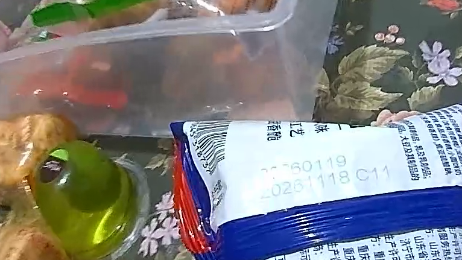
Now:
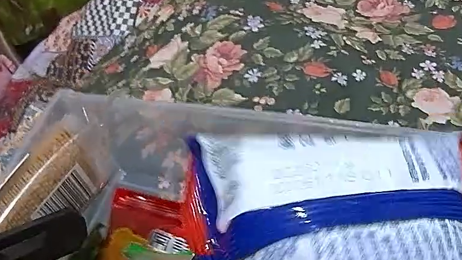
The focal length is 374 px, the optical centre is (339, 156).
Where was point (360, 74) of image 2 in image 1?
out of view
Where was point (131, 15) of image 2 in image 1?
out of view
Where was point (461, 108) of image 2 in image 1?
out of view
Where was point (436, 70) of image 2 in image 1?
out of view
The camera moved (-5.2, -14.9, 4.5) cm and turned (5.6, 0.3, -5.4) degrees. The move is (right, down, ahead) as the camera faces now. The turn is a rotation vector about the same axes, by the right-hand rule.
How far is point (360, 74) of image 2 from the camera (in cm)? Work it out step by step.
Same point in image 1: out of view, so can't triangulate
Depth by eye ≈ 32.3 cm
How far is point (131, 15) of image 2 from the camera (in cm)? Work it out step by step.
Same point in image 1: out of view, so can't triangulate
Depth by eye ≈ 73.8 cm
